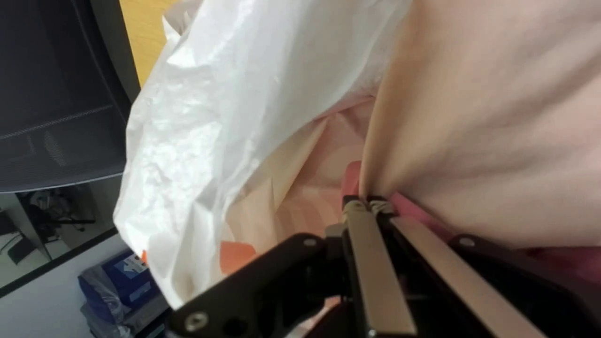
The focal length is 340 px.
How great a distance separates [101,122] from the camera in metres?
0.678

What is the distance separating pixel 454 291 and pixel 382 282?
1.7cm

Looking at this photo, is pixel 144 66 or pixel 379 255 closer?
pixel 379 255

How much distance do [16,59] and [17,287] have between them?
314.5 centimetres

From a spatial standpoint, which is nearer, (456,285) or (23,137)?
(456,285)

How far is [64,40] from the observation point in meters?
0.667

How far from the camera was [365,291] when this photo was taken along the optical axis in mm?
84

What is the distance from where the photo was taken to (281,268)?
3.94 inches

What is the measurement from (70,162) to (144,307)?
10.202 ft

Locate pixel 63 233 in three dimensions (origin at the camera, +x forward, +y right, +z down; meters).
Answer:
(4.772, -3.297, 0.862)

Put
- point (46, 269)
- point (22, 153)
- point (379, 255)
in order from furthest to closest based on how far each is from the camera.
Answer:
point (46, 269), point (22, 153), point (379, 255)

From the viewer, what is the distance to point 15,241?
5266 mm

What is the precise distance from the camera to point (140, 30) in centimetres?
42.7

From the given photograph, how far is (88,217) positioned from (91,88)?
15.530 ft

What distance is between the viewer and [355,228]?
11.9 cm

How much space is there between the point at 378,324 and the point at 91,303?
388.3 cm

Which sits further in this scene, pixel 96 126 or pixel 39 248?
pixel 39 248

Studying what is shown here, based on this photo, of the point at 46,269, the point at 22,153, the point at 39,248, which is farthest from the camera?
the point at 39,248

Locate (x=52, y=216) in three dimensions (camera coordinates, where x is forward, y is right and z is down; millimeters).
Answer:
(4881, -3532, 649)

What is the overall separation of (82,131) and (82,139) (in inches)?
0.69

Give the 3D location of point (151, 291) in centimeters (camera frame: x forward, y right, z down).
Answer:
(326.0, -142.3, 114.0)

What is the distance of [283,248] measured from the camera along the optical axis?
110mm

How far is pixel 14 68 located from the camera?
60.7 cm
